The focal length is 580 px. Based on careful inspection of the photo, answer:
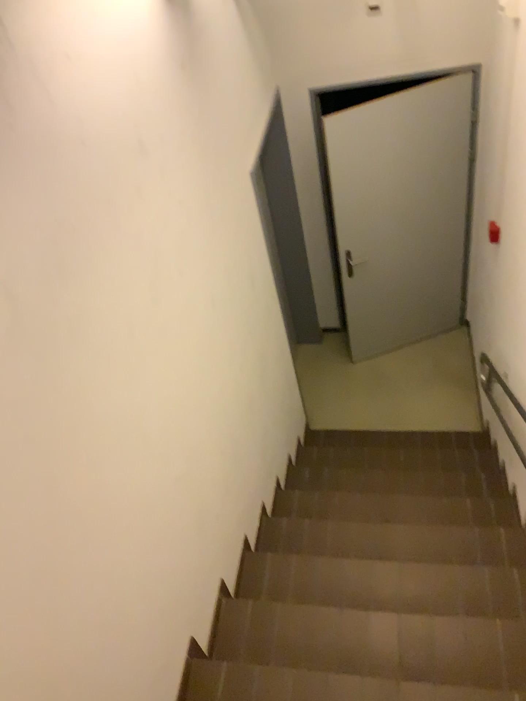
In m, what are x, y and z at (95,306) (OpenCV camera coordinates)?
(-0.38, -0.08, 1.35)

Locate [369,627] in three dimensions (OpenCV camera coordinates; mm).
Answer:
(385, 1012, 2072)

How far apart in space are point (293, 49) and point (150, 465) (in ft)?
9.05

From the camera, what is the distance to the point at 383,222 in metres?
3.80

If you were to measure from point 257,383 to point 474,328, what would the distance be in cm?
223

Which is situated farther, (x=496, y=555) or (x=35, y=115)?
(x=496, y=555)

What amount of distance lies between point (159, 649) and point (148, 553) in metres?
0.28

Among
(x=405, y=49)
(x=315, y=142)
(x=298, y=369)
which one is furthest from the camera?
(x=298, y=369)

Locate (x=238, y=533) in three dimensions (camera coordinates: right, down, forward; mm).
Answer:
(-95, 779, 2375)

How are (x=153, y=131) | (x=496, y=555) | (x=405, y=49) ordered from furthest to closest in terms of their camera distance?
1. (x=405, y=49)
2. (x=496, y=555)
3. (x=153, y=131)

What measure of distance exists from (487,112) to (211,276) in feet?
6.83

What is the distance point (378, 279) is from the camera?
4.10m

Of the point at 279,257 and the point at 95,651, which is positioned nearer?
the point at 95,651

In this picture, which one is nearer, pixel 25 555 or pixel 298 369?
pixel 25 555

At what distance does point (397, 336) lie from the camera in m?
4.53

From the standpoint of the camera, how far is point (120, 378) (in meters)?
1.45

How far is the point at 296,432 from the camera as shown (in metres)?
3.43

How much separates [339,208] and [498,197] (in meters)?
0.95

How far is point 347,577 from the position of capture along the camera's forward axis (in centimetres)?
238

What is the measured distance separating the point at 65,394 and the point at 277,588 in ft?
4.92

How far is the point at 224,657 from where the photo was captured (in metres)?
1.96

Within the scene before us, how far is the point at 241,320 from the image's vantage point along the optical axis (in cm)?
247

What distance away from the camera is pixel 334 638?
202 cm
